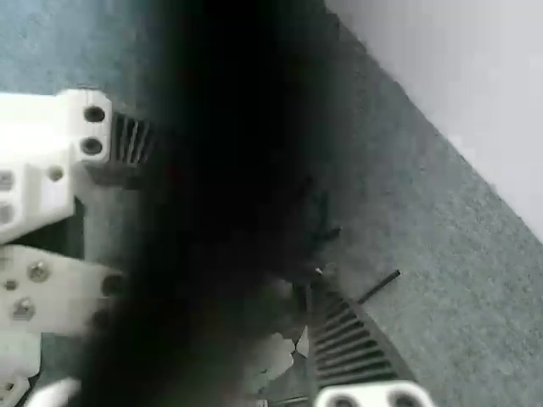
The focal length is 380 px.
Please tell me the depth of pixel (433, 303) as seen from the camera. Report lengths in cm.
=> 35.5 cm
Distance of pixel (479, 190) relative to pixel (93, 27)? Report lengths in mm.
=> 480 mm
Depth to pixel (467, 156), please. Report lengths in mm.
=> 455 mm
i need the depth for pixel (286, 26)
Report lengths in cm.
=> 52.1 cm
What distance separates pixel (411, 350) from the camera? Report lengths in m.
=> 0.331 m
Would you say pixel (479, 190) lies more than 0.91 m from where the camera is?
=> no
